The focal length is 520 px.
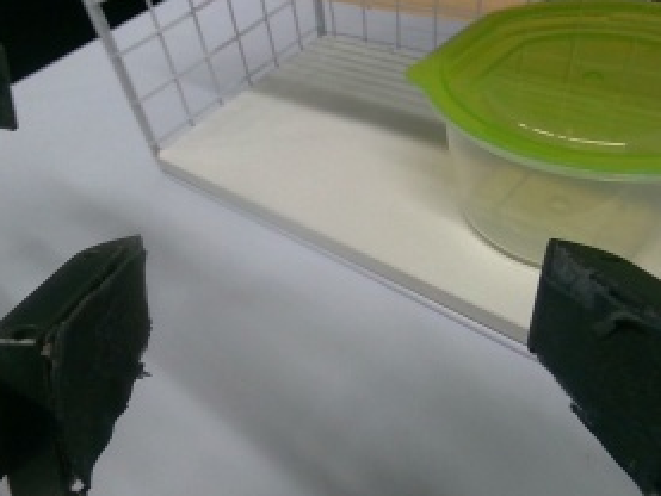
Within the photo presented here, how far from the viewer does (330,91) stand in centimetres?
29.9

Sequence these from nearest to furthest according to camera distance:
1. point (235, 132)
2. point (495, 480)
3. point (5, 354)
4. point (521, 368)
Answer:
point (5, 354)
point (495, 480)
point (521, 368)
point (235, 132)

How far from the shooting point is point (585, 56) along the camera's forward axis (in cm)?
19.1

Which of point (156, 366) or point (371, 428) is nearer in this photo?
point (371, 428)

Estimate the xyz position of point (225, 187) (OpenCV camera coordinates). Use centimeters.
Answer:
(-5.2, -3.0, 25.2)

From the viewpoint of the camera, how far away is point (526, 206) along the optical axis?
0.573 feet

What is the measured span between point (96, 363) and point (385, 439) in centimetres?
12.3

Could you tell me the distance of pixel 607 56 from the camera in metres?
0.19

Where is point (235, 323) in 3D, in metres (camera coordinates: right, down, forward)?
(-0.040, 0.031, 0.212)

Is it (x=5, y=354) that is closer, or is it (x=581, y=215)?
(x=5, y=354)

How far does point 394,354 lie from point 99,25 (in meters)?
0.20

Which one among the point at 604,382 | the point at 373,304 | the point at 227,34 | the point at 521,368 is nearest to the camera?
the point at 604,382

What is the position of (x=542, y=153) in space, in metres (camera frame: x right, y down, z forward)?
(0.058, -0.026, 0.148)

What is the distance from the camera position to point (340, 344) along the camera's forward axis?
7.89 inches

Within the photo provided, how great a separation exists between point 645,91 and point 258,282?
15.7cm

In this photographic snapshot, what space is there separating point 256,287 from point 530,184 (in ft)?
0.38

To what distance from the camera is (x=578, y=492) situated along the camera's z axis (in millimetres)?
158

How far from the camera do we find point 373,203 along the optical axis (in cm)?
23.2

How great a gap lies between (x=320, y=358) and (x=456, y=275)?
0.198 feet

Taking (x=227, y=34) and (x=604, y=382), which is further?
(x=227, y=34)

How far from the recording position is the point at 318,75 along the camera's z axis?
31.4cm

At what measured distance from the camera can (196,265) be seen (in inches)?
9.30

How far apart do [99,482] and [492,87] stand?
7.59 inches
